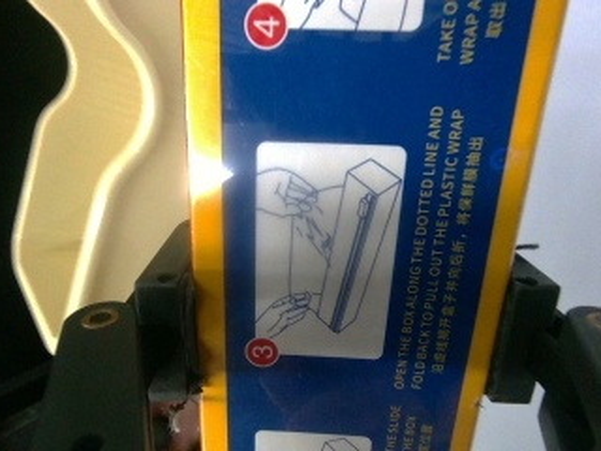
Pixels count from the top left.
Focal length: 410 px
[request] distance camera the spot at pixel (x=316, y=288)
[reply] approx. 7.4 cm
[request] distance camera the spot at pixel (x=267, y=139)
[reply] approx. 6.7 cm
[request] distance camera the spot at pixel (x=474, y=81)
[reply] approx. 6.4 cm
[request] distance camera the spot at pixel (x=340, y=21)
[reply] approx. 6.1 cm
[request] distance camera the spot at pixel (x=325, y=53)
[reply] approx. 6.3 cm
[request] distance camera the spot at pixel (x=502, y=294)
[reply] approx. 7.4 cm
